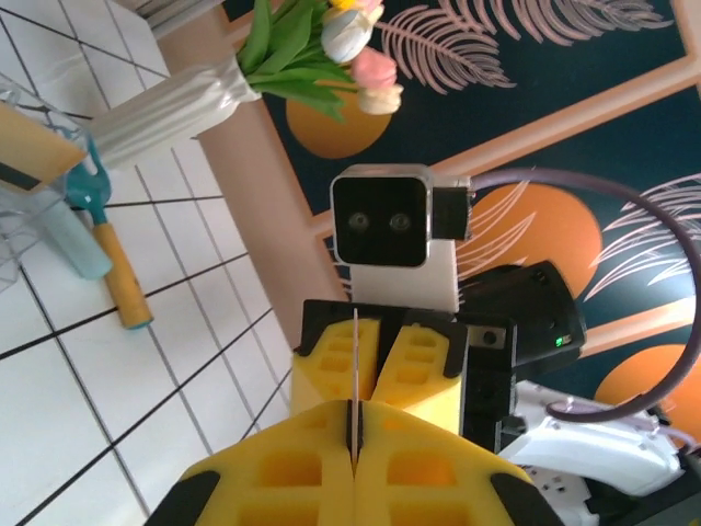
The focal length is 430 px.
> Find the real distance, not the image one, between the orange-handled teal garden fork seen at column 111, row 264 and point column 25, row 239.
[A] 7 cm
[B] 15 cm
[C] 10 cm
[A]
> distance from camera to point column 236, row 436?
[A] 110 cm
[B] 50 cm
[B]
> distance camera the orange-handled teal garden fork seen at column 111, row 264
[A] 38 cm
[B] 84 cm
[A]
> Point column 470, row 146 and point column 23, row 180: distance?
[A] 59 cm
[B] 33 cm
[A]
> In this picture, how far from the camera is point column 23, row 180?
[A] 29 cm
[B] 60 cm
[A]
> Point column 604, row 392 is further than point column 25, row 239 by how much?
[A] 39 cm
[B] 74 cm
[A]
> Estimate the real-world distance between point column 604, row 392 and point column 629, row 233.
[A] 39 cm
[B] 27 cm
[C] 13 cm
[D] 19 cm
[B]
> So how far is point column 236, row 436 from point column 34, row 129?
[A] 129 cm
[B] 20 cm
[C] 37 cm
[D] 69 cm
[C]
